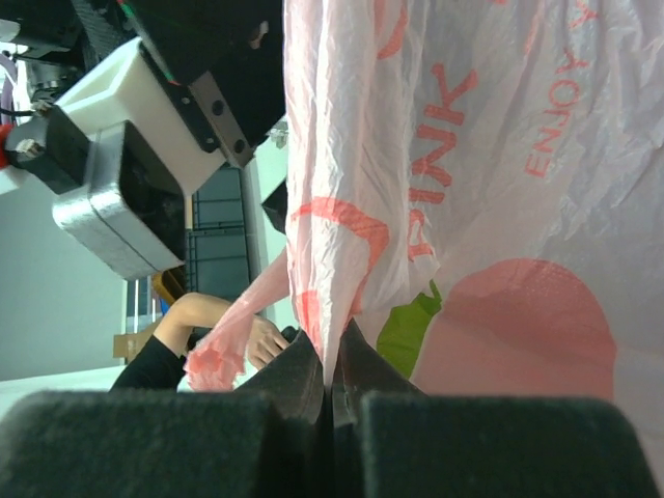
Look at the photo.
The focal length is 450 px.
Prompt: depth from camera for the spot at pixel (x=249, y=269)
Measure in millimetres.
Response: 2442 millimetres

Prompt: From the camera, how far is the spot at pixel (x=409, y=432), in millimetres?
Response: 32 millimetres

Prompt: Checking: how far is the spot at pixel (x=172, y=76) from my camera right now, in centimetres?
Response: 15 centimetres

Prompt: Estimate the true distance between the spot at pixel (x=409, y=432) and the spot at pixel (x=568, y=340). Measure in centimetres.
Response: 22 centimetres

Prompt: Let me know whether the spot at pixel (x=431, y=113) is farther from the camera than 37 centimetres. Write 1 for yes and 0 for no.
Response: 0

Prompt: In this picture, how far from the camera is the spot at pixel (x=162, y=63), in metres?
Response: 0.15 metres

